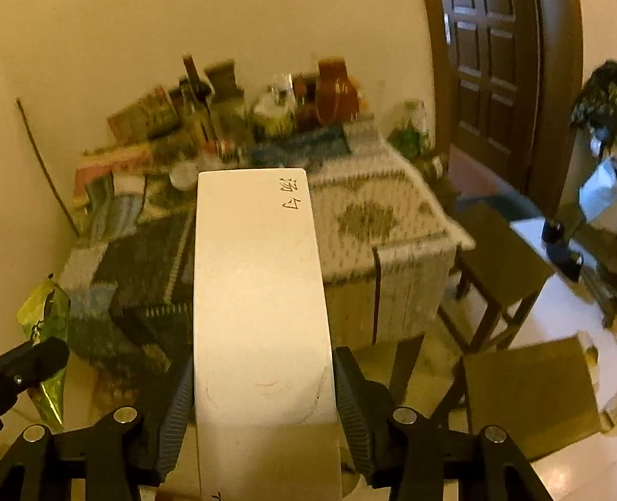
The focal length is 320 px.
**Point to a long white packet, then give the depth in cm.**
(265, 348), 10.7cm

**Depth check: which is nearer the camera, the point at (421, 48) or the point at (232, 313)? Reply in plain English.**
I'd say the point at (232, 313).

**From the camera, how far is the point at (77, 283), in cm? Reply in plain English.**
The depth is 49.9cm.

